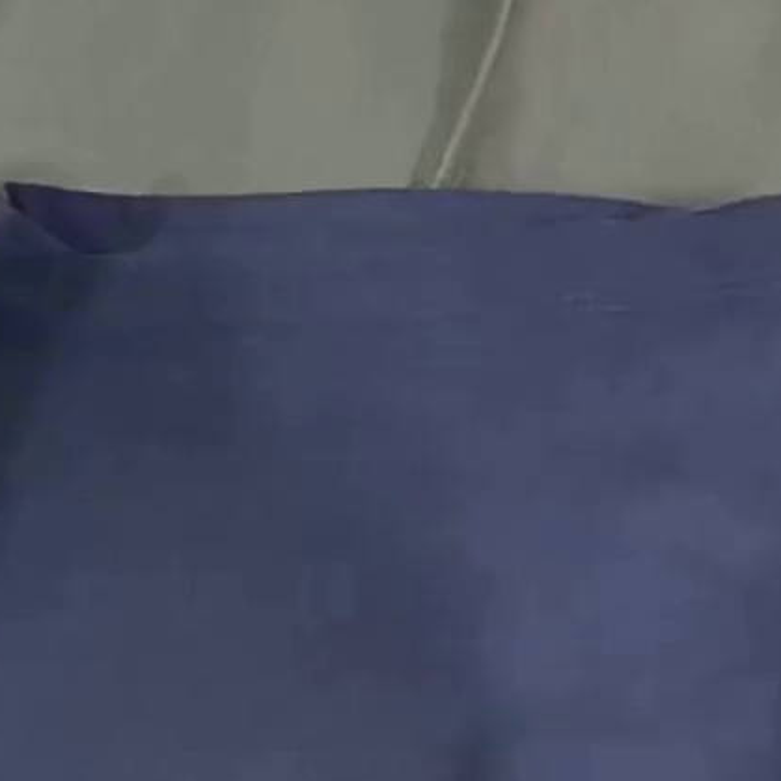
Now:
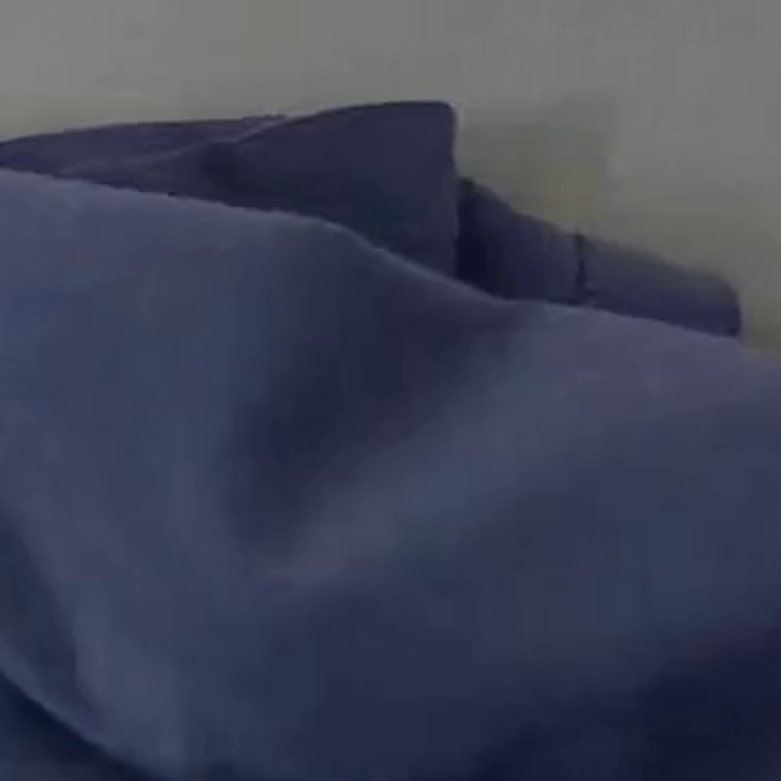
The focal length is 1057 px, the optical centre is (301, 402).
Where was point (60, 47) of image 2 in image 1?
out of view
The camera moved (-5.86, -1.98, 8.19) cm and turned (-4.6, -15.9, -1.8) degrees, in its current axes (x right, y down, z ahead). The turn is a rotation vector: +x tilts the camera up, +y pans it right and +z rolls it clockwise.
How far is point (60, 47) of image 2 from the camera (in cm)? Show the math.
In image 1: out of view, so can't triangulate
Estimated depth ≈ 17.8 cm
